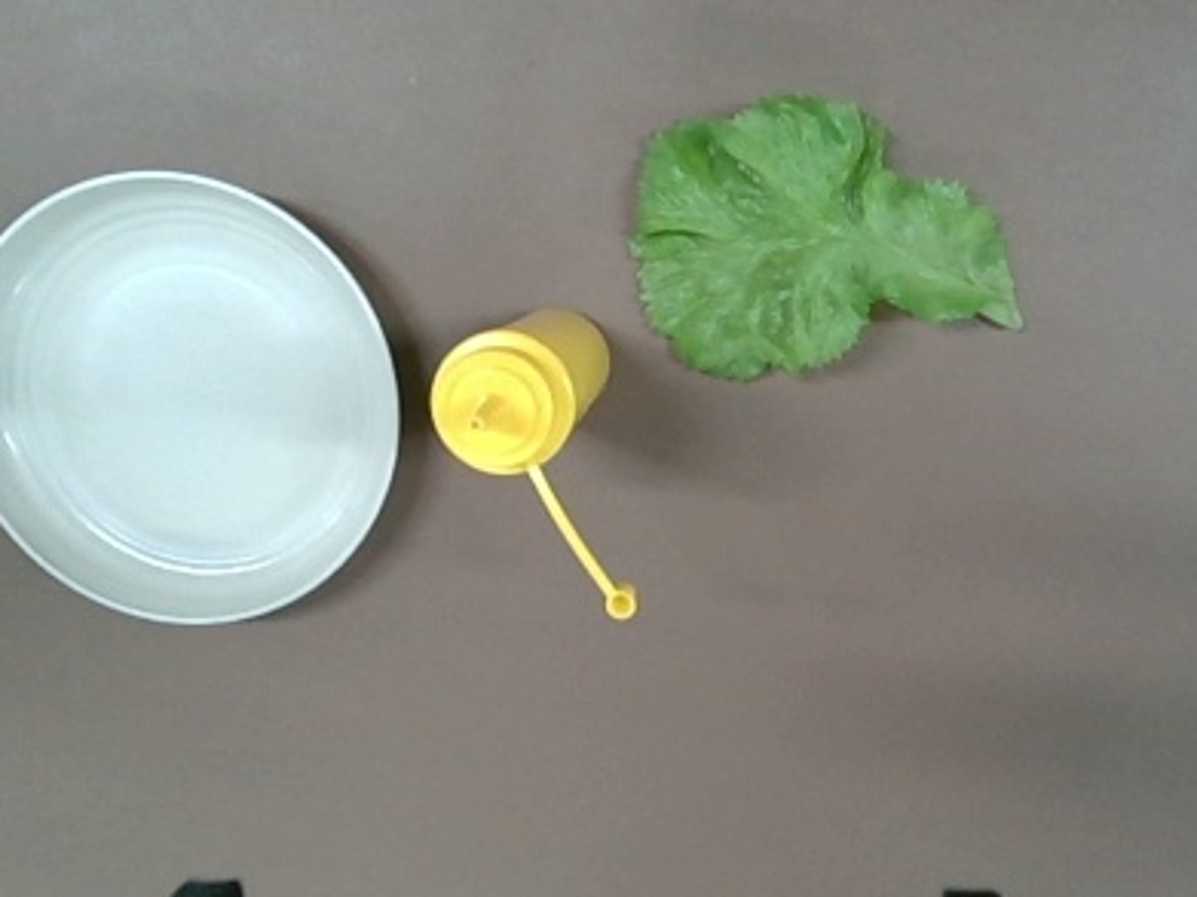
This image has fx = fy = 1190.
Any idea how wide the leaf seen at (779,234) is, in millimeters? 140 millimeters
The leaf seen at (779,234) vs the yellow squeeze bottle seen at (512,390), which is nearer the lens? the yellow squeeze bottle
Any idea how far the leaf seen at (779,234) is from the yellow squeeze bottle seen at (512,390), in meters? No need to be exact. 0.17 meters
